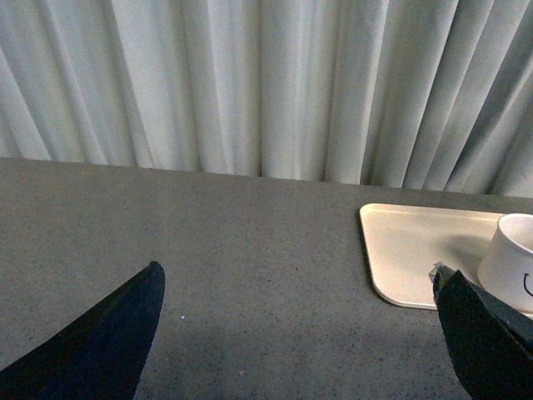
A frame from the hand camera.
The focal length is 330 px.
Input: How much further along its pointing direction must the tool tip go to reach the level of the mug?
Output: about 20.5 centimeters
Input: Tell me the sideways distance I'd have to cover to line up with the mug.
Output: 25.8 centimeters right
